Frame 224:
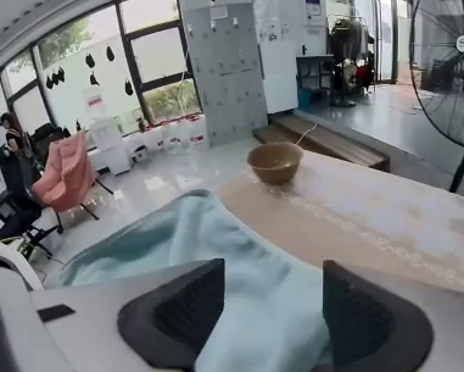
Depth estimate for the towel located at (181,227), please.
29cm.
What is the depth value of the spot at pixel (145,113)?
295cm.
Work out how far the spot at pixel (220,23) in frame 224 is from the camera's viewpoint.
187cm.
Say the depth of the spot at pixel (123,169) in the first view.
282cm.
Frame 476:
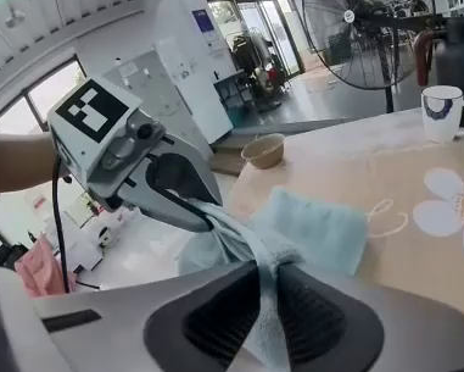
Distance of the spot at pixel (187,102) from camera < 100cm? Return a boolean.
False
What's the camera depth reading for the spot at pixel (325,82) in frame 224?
274cm.
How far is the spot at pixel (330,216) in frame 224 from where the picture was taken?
25cm.
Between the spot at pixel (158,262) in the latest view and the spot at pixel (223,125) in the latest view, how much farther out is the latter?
108cm.
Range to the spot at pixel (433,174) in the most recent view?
18cm.
